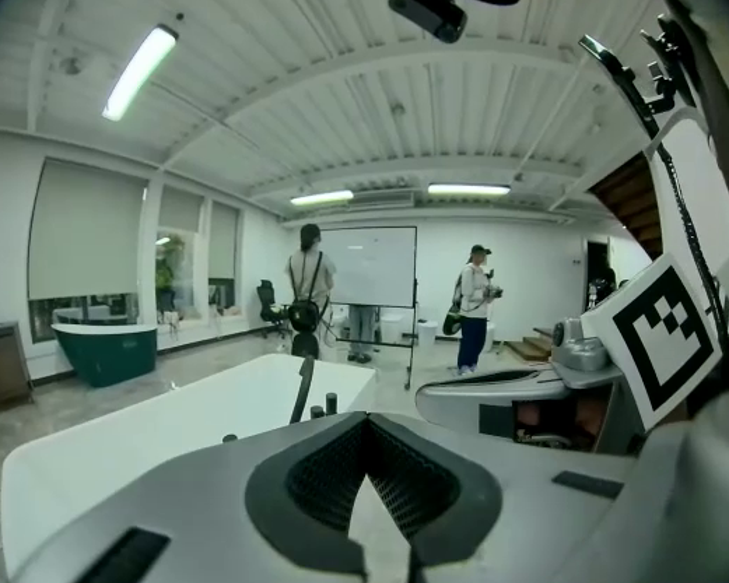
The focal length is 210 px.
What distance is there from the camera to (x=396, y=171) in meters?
2.79

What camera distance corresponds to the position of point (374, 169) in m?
2.88

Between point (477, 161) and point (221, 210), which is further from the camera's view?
point (221, 210)

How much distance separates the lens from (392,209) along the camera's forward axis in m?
3.96

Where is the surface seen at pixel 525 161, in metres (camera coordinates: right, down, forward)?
(1.925, -1.613, 2.005)

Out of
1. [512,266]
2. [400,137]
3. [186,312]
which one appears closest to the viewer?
[400,137]

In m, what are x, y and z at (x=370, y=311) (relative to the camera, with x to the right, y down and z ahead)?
(0.073, 0.254, 2.739)

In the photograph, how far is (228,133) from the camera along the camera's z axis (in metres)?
2.00

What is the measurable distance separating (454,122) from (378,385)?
3.00 m

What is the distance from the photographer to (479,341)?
2289 millimetres

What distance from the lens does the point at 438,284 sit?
13.478 ft

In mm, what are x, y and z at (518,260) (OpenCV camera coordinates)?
(3022, -654, 3650)

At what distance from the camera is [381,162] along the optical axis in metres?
2.85

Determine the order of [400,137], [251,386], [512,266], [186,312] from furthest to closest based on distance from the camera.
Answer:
[512,266], [186,312], [400,137], [251,386]

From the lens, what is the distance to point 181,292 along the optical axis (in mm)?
2766

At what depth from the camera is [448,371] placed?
99.89 inches

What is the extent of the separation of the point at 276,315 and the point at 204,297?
1.37 meters

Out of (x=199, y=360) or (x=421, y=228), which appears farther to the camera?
(x=421, y=228)

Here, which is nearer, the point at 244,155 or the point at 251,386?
the point at 251,386

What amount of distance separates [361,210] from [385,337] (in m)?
2.52

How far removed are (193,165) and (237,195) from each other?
38.25 inches

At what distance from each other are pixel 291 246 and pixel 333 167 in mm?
2468

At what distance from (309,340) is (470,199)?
13.143ft
